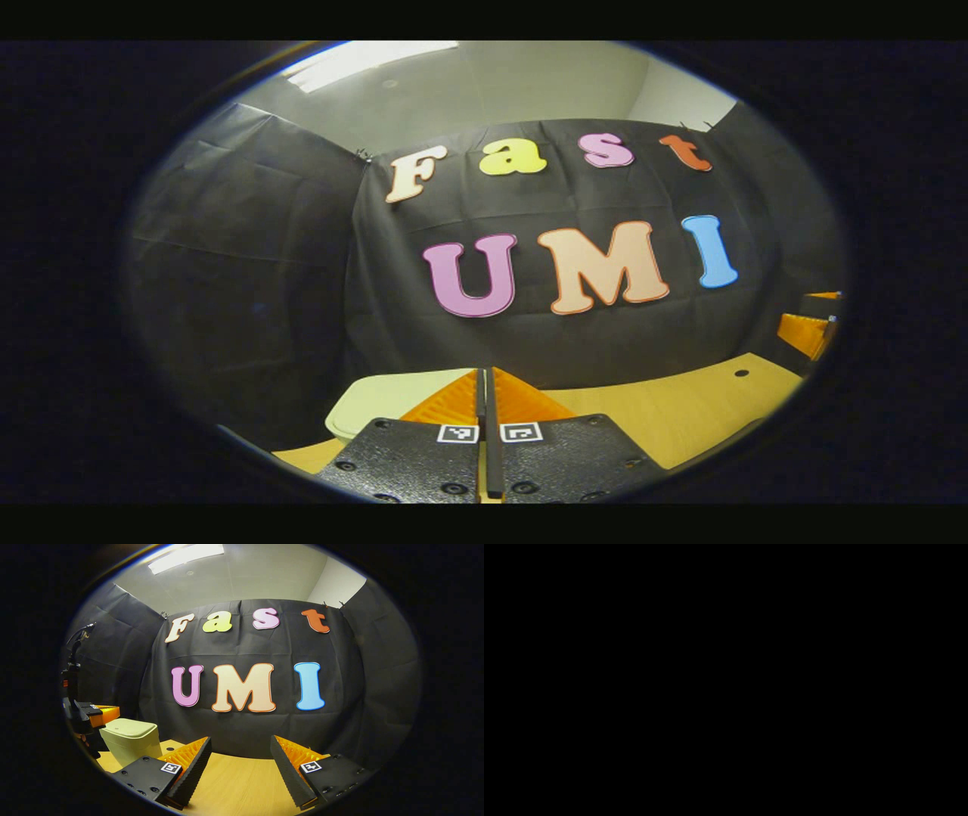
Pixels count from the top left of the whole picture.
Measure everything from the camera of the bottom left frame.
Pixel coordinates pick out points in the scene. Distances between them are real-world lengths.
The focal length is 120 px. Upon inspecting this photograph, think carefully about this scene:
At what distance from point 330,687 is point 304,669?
18.4 cm

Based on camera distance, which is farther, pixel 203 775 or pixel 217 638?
pixel 217 638

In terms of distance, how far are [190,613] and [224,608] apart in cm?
35.1

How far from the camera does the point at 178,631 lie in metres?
0.873

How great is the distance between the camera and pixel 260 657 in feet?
2.164

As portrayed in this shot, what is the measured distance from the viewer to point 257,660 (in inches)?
26.02

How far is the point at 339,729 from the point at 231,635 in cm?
94.1

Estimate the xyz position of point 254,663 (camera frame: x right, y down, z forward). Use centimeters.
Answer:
(7.9, -17.7, 66.2)

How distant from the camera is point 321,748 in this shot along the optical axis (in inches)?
20.18

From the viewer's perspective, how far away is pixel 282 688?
60.5 cm

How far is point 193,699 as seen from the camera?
729mm

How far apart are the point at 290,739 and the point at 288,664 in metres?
0.448

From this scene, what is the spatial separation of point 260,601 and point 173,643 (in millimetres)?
813

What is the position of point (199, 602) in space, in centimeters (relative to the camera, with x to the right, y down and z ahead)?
(-44.0, -108.8, 95.8)

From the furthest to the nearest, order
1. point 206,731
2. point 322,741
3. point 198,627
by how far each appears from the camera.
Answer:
point 198,627
point 206,731
point 322,741

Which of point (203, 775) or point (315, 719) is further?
point (315, 719)

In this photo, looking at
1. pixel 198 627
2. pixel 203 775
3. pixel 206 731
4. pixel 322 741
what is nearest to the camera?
pixel 203 775

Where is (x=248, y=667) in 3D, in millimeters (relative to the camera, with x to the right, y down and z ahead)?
(46, -154, 667)

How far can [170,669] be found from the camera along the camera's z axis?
0.814 m

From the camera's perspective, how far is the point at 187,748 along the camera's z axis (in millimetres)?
106

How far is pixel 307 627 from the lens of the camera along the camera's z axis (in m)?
0.614

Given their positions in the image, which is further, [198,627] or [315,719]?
[198,627]

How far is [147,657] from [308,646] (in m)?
1.276
